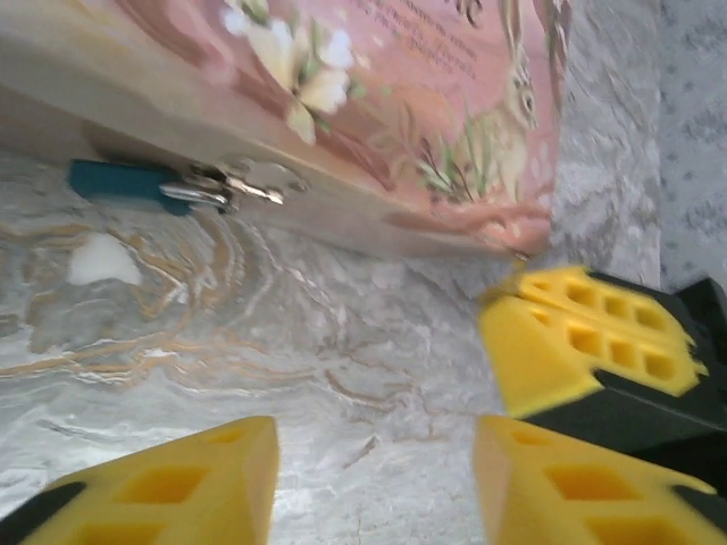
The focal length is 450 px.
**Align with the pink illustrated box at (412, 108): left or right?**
Going by the photo, right.

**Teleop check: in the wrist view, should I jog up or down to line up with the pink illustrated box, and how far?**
Should be 5.9 centimetres up.

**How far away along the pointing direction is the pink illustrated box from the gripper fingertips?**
About 6.6 centimetres along the axis.

